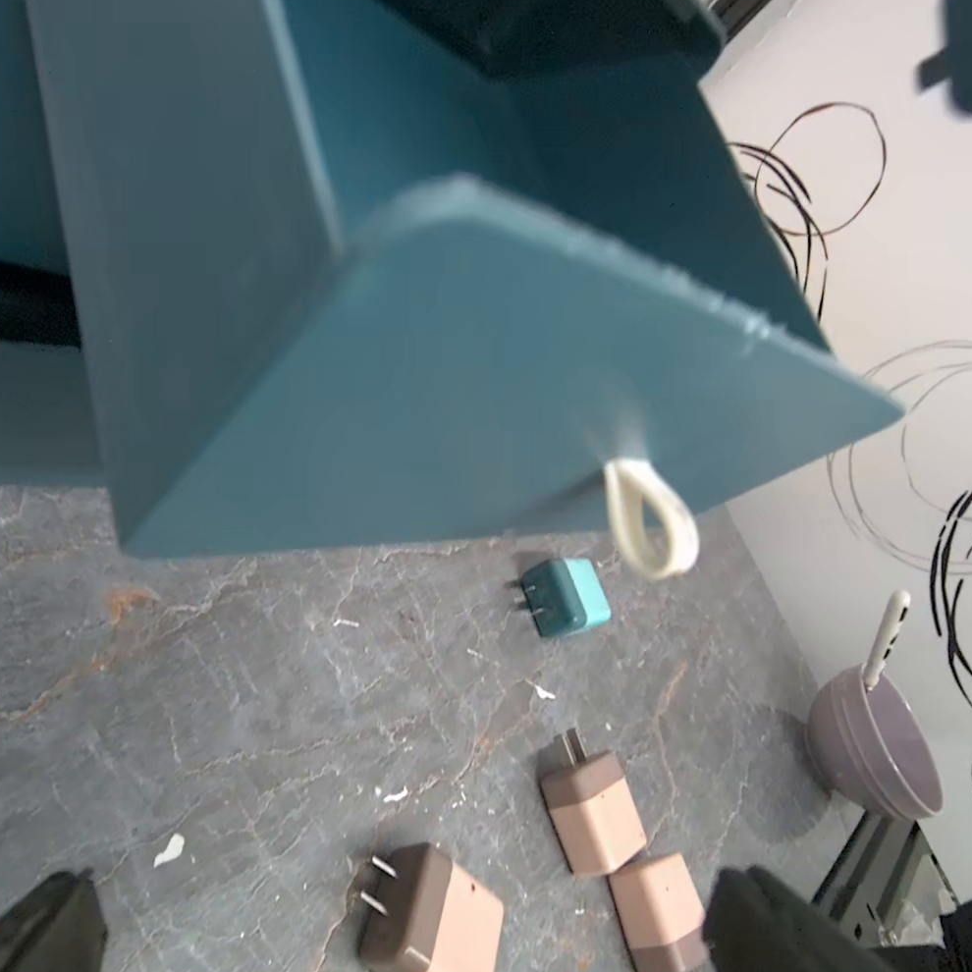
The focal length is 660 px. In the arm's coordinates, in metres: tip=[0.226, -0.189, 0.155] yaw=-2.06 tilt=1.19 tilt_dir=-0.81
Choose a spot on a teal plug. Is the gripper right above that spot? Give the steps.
Teal plug: at (564, 593)
Where the gripper would land: (81, 959)
Error right in the image ≈ 0.219 m
Error up in the image ≈ 0.178 m
Image right, in the arm's axes = (cos(yaw), sin(yaw)) = (cos(-2.06), sin(-2.06)) = (-0.470, -0.883)
Image up, in the arm's axes = (-sin(yaw), cos(yaw)) = (0.883, -0.470)
Move = error right × image right + error up × image up = 0.219 × (-0.470, -0.883) + 0.178 × (0.883, -0.470) = (0.054, -0.277) m
Target = tip + move = (0.226, -0.189) + (0.054, -0.277) = (0.280, -0.466) m
Distance to move = √(0.054² + (-0.277)²) = 0.282 m
Lined up (within 0.02 m)? 0.282 ≥ 0.02, so no
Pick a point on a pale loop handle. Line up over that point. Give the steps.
Pale loop handle: at (636, 486)
Where the gripper would land: (81, 959)
Error right in the image ≈ 0.031 m
Error up in the image ≈ 0.065 m
Image right, in the arm's axes = (cos(yaw), sin(yaw)) = (cos(-2.06), sin(-2.06)) = (-0.470, -0.883)
Image up, in the arm's axes = (-sin(yaw), cos(yaw)) = (0.883, -0.470)
Move = error right × image right + error up × image up = 0.031 × (-0.470, -0.883) + 0.065 × (0.883, -0.470) = (0.043, -0.058) m
Target = tip + move = (0.226, -0.189) + (0.043, -0.058) = (0.269, -0.247) m
Distance to move = √(0.043² + (-0.058)²) = 0.072 m
Lined up before the move (within 0.02 m)? 0.072 ≥ 0.02, so no
